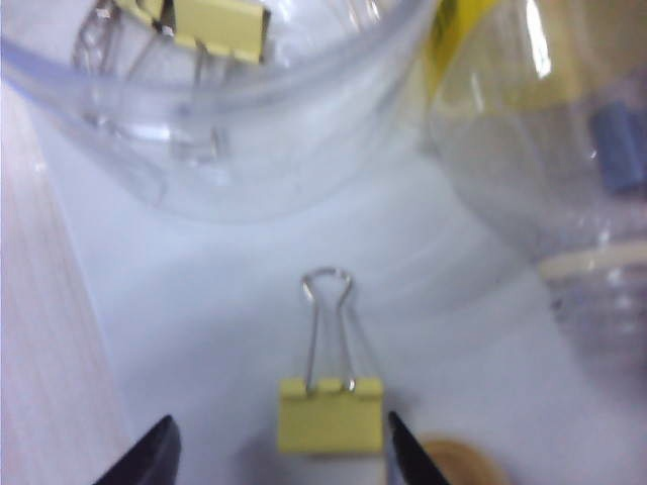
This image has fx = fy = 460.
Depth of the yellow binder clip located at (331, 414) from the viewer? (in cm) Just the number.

11.2

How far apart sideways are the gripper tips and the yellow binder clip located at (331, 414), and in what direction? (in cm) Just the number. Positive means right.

0.9

